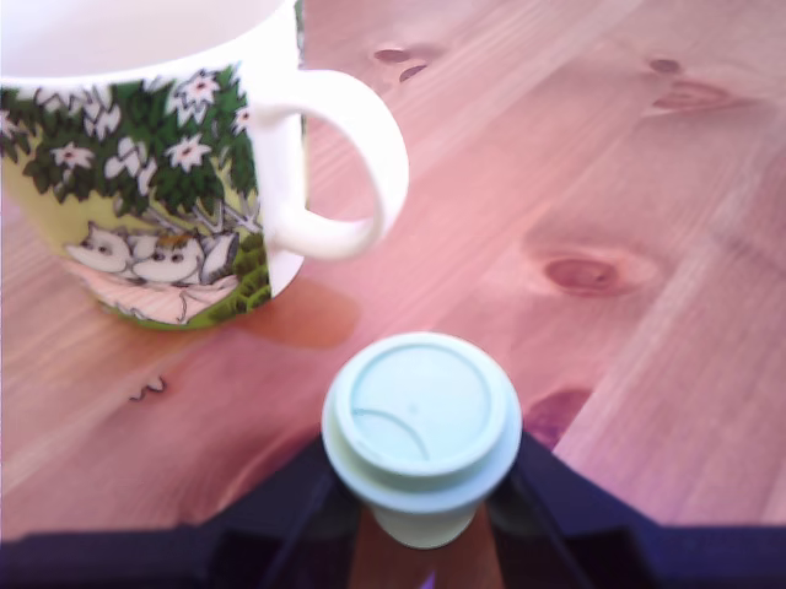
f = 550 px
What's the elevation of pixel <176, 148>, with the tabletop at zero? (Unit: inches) about 2.5 inches
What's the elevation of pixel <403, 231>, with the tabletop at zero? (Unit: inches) about 0.0 inches
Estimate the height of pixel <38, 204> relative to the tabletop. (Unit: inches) about 1.9 inches
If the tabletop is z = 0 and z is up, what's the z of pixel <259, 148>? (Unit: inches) about 2.2 inches
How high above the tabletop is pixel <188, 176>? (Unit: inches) about 2.2 inches
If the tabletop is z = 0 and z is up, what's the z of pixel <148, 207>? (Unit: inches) about 2.0 inches
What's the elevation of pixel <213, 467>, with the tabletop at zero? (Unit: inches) about 0.0 inches
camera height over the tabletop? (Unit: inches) about 5.2 inches
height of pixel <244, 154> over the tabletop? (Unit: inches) about 2.2 inches
